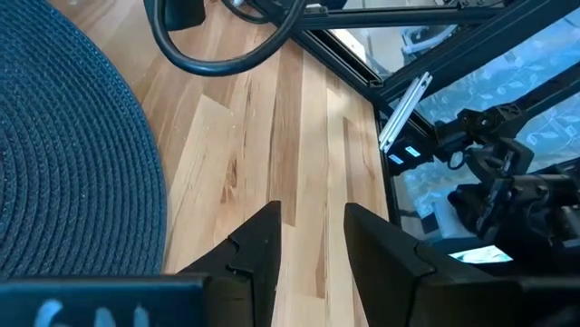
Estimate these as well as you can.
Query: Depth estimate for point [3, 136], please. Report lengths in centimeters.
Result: Looks like 17.5 centimeters.
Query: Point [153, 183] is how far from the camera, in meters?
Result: Maybe 0.225 meters.
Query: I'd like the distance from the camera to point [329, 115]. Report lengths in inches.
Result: 17.8 inches or so.
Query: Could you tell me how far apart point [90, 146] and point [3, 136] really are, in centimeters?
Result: I get 4.4 centimeters.
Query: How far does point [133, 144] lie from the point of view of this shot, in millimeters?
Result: Approximately 226 millimeters.
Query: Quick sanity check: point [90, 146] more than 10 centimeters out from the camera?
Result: Yes.
